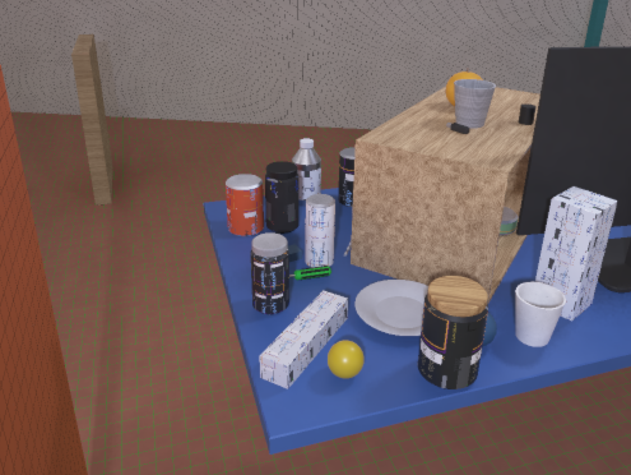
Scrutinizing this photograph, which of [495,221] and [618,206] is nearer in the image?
[495,221]

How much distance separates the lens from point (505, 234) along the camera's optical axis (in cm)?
119.9

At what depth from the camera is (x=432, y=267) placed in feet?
3.35

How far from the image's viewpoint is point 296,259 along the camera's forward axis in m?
1.13

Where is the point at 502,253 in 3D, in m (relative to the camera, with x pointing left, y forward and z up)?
(-0.368, 1.143, -0.031)

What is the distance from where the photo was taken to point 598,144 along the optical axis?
0.97 metres

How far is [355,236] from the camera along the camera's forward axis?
1084mm

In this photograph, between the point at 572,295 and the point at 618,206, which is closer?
the point at 572,295

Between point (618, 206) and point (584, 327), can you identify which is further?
point (618, 206)

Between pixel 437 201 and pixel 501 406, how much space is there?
51.07 inches

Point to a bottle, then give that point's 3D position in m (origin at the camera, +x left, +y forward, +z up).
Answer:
(307, 170), at (0.016, 1.288, 0.148)

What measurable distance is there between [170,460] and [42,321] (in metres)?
0.77

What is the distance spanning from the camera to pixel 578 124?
945 millimetres

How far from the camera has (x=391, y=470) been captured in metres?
1.79

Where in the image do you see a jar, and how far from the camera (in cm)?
(282,197), 117.3 cm

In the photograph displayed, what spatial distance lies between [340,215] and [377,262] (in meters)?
0.24

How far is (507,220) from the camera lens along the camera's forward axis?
1190 millimetres

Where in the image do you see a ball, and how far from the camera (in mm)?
(346,359), 819 mm

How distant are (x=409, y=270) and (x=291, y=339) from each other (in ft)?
0.96

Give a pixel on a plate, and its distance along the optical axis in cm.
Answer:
(393,307), 99.1 cm

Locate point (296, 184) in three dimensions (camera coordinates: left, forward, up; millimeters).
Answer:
(37, 1177, 107)
